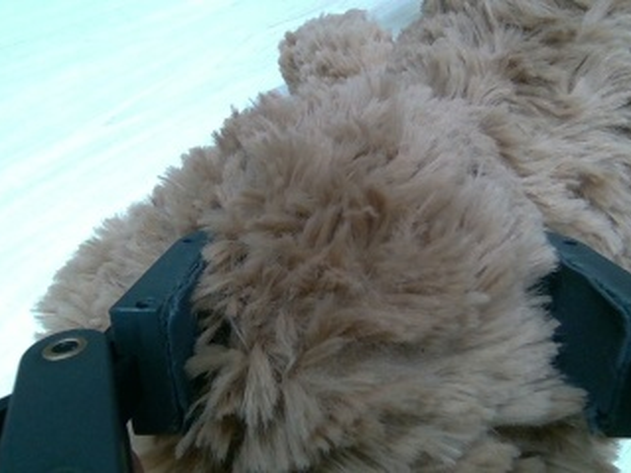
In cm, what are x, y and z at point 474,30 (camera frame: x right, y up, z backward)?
(5.8, 7.5, -15.2)

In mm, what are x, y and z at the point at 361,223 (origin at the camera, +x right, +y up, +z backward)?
(8, 2, -78)

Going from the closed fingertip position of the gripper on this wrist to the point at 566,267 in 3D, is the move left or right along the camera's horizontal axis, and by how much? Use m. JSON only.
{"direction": "right", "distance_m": 0.032}

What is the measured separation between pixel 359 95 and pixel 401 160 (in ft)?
0.086

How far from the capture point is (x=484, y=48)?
140mm

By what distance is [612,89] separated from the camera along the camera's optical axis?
12.1cm

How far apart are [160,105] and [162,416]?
21.2 centimetres

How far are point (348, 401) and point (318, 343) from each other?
10mm

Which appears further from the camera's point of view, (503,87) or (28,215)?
(28,215)

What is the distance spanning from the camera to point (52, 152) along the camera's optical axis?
22.7 cm

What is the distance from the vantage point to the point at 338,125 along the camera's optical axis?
0.090 metres

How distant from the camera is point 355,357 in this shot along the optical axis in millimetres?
69

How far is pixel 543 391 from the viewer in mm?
71

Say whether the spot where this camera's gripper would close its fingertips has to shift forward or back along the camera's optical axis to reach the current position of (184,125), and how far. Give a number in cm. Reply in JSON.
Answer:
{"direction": "forward", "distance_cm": 12.4}

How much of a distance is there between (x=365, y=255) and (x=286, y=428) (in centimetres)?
3.1

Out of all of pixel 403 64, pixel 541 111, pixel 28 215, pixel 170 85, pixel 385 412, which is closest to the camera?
pixel 385 412

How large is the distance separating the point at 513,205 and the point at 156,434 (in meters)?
0.078

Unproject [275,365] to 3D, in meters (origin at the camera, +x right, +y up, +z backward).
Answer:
(-0.006, -0.021, -0.069)

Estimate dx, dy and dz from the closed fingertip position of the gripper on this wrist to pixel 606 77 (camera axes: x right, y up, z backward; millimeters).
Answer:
(72, 55, -10)

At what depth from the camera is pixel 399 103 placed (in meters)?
0.096

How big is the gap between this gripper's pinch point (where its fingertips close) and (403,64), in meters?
0.091

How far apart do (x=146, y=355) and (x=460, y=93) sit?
10.8 cm

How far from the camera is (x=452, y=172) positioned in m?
0.084

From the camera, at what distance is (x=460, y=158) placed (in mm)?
88

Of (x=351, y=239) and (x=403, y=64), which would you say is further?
(x=403, y=64)

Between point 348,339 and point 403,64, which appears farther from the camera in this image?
point 403,64

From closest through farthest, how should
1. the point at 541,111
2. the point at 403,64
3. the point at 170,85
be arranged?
the point at 541,111 → the point at 403,64 → the point at 170,85
